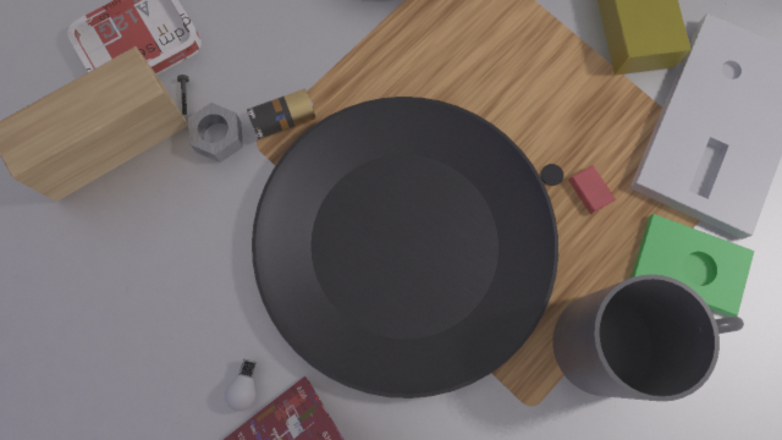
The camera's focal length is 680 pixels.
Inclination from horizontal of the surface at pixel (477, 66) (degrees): 0°
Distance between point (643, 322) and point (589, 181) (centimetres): 12 cm
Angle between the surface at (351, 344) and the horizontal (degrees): 20°
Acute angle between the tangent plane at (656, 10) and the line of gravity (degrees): 90°
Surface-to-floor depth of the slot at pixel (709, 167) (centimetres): 1 cm
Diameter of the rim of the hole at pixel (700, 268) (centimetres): 3 cm
